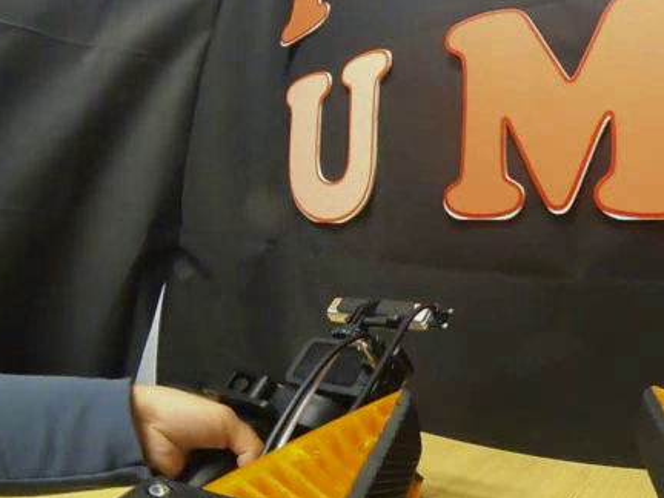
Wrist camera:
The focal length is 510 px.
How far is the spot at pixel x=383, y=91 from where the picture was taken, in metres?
0.720 metres
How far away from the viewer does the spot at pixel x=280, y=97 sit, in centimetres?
97.1 centimetres
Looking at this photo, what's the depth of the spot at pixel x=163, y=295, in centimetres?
109.2 centimetres
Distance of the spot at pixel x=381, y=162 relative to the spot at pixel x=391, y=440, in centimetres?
63.1 centimetres
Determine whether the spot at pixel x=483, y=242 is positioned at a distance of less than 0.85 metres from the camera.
yep
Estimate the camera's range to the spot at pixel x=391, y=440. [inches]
4.9 inches
